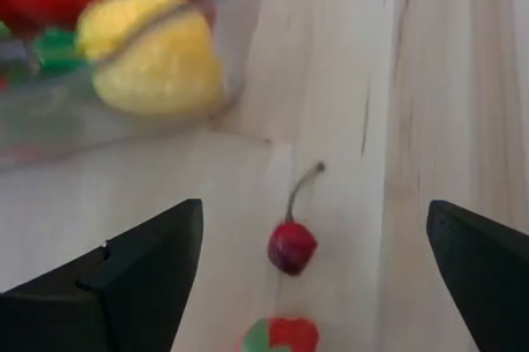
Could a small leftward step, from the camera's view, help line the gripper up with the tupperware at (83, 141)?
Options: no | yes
yes
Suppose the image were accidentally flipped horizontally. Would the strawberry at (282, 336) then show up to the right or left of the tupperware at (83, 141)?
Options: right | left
left
